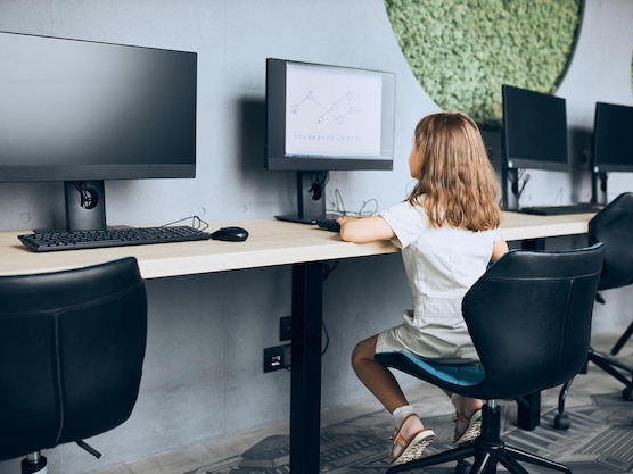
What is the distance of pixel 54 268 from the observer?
4.39 feet

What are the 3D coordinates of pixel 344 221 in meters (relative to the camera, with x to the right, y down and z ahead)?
(0.08, -0.05, 1.93)

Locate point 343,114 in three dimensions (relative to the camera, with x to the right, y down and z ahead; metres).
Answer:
(0.10, -0.44, 2.33)

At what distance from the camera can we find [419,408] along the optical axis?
2.72 metres

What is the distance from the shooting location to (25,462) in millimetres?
1394

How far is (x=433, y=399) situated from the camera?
2.82 metres

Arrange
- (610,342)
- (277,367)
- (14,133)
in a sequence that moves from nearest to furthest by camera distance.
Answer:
(14,133), (277,367), (610,342)

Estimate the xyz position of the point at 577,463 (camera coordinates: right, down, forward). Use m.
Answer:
(0.89, 0.77, 2.24)

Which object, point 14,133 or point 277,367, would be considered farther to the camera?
point 277,367

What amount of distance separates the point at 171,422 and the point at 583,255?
144 cm

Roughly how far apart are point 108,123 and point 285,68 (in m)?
0.64

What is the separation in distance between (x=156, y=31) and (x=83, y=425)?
1301 mm

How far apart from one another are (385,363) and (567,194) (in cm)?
229

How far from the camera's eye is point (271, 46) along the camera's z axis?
2.33 m

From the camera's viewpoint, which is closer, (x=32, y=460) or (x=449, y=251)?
(x=32, y=460)

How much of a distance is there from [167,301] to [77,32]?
0.89 meters

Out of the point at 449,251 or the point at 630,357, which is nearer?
the point at 449,251

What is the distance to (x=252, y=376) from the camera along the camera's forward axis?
2441mm

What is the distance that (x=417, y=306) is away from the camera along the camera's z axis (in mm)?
1876

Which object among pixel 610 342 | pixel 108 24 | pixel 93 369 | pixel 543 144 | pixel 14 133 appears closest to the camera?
pixel 93 369

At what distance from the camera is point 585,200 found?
3860mm

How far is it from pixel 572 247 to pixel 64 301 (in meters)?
3.32

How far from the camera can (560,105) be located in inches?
130
